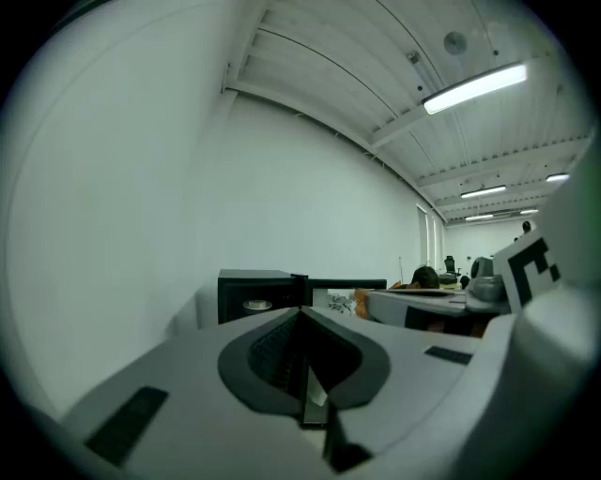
| camera-to-spot at pixel 253,205 distance | 1.04 meters |
| true distance the spot at pixel 273,110 to the spot at pixel 351,165 | 1.14 meters |
| distant one of the spot at pixel 310,108, the spot at pixel 381,151 | the spot at pixel 381,151 |
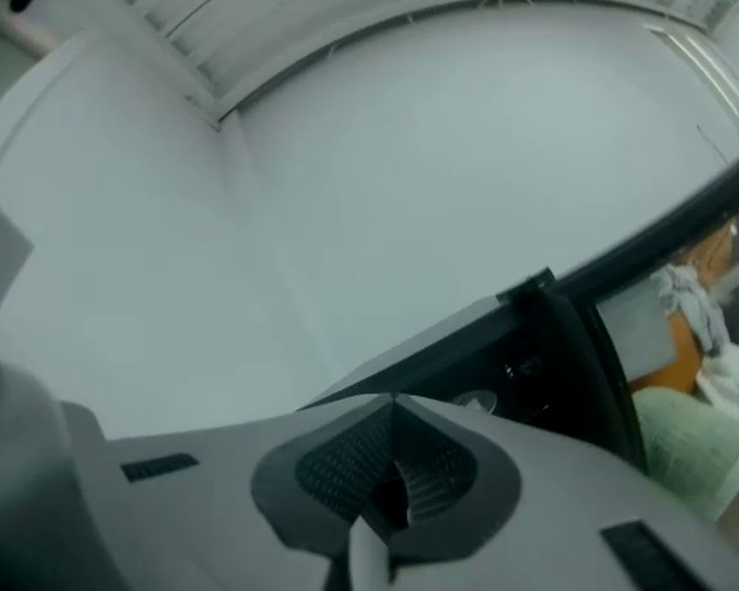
| camera-to-small pale disc at pixel 478,403 distance | 0.33 meters |
| true distance the spot at pixel 340,347 to the small pale disc at pixel 478,403 | 0.54 meters |
| distant one of the spot at pixel 388,181, the spot at pixel 413,368 | the spot at pixel 388,181 |
